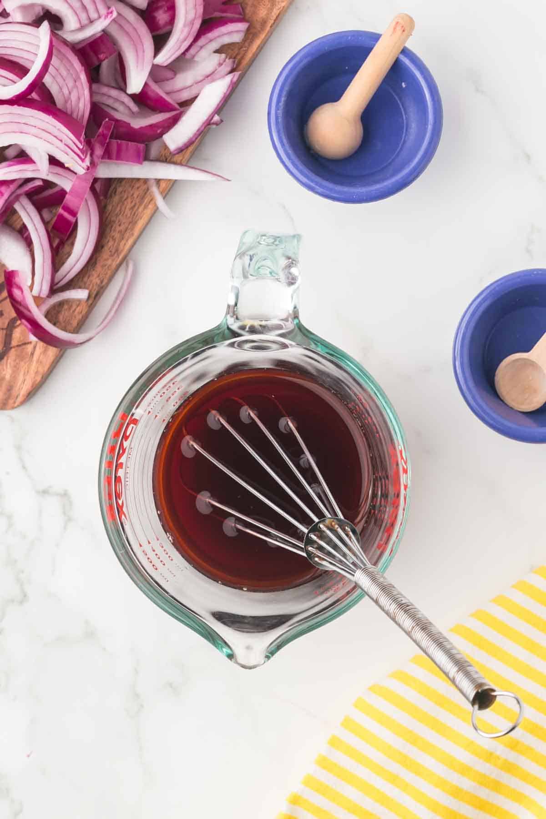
Question: What gripper opening do I need for the blue ceramic bowl at (382,119)?
Answer: About 0.071 meters.

Question: The metal whisk: how long?
Answer: About 0.156 meters.

Question: Give me the width of the glass measuring cup, please.
Answer: About 0.120 meters.

Question: Given the blue ceramic bowl at (382,119) and the metal whisk, return the one closer to the camera.
Answer: The metal whisk.

Question: distance the blue ceramic bowl at (382,119) and the metal whisk at (341,554)
Answer: About 0.198 meters.

